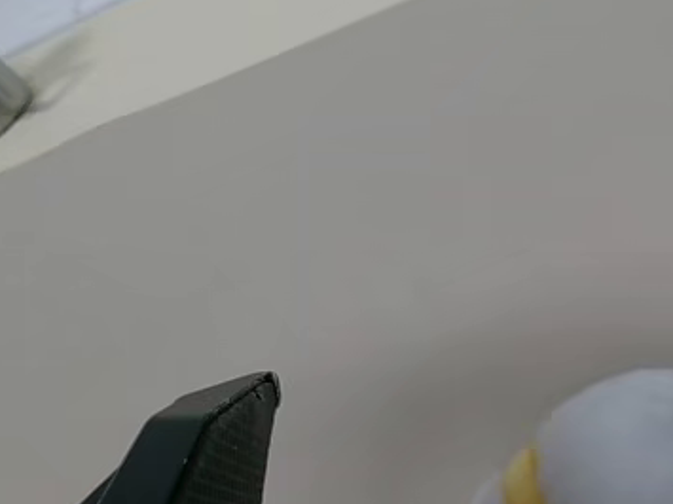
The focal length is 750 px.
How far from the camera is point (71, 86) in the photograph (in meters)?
0.484

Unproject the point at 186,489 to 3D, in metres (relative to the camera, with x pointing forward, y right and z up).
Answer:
(0.069, -0.014, -0.022)

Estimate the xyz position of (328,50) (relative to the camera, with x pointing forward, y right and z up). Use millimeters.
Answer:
(329, -2, 85)

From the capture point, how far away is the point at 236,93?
0.349 metres

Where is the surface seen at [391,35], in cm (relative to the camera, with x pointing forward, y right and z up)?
(31.0, 2.3, 8.7)

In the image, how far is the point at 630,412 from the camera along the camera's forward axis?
100 mm

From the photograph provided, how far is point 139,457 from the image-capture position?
0.074 metres

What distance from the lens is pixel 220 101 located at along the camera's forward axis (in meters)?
0.353

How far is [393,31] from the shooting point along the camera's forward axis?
0.311 m

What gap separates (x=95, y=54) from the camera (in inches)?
19.64

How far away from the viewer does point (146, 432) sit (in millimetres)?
78

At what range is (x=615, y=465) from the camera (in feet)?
0.311
